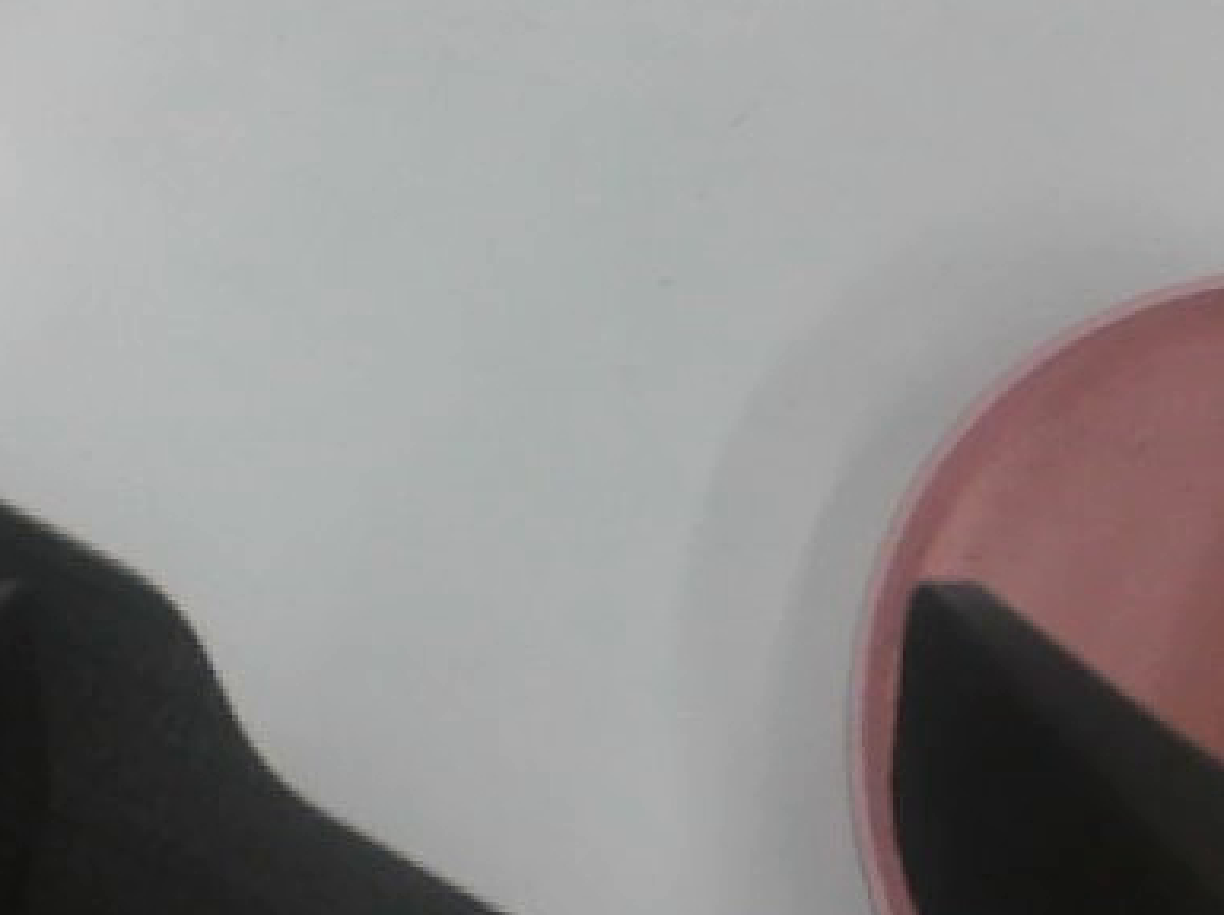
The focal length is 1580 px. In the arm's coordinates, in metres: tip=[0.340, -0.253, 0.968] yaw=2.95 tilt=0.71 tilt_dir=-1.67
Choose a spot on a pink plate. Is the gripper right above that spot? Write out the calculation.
Pink plate: at (1149, 484)
Spot straight below the gripper: (534, 793)
Error right in the image: about 0.135 m
Error up in the image: about 0.063 m
Image right, in the arm's axes = (cos(yaw), sin(yaw)) = (cos(2.95), sin(2.95)) = (-0.982, 0.190)
Image up, in the arm's axes = (-sin(yaw), cos(yaw)) = (-0.190, -0.982)
Move = error right * image right + error up * image up = 0.135 * (-0.982, 0.190) + 0.063 * (-0.190, -0.982) = (-0.145, -0.036) m
Goal = tip + move = (0.340, -0.253) + (-0.145, -0.036) = (0.195, -0.289) m
Length of the move = sqrt((-0.145)^2 + (-0.036)^2) = 0.149 m
Lined up (within 0.02 m)? 0.149 >= 0.02, so no
